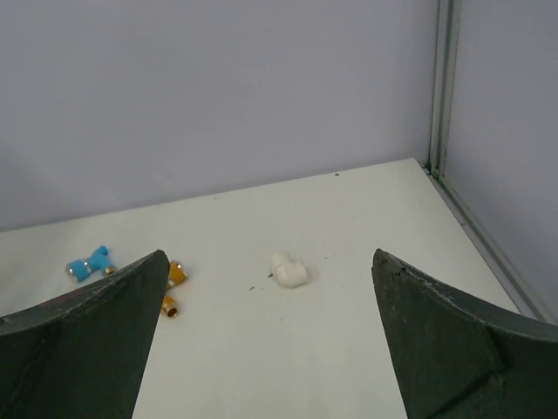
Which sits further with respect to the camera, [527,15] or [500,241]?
[500,241]

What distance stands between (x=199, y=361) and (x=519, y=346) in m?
0.470

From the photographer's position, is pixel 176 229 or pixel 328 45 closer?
pixel 328 45

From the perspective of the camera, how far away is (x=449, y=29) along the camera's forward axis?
0.602 meters

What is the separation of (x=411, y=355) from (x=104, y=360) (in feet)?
0.300

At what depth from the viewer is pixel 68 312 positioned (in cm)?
8.2

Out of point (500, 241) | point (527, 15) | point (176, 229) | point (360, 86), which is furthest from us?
point (176, 229)

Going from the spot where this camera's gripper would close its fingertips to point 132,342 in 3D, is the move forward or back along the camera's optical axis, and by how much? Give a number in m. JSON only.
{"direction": "back", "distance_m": 0.036}

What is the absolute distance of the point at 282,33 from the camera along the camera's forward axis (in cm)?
62.2

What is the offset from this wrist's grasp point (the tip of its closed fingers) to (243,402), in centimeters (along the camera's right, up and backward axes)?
(-3.9, -21.1, -26.2)

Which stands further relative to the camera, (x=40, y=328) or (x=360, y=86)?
(x=360, y=86)

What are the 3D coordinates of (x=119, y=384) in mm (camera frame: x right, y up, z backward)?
(-49, -53, -103)

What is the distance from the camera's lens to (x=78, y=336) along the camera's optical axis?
82 millimetres

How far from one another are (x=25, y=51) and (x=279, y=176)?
0.548 meters

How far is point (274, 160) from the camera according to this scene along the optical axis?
2.542 feet

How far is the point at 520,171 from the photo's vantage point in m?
0.479

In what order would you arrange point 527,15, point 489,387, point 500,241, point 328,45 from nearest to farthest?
point 489,387 < point 527,15 < point 500,241 < point 328,45

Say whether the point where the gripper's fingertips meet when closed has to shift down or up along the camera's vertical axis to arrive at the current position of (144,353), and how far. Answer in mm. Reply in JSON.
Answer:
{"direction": "down", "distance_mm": 31}

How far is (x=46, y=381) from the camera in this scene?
2.79 inches

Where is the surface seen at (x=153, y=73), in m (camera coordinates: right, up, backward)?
(-0.244, 0.269, -0.658)

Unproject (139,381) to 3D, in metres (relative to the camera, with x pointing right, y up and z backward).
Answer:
(-0.049, -0.060, -0.120)

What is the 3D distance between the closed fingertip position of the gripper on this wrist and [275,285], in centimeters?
41.3

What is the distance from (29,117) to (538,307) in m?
0.955

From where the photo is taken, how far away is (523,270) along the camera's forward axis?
1.635 feet

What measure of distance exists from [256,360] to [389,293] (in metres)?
0.371

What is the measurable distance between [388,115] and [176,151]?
1.523ft

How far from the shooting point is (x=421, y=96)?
69.4 centimetres
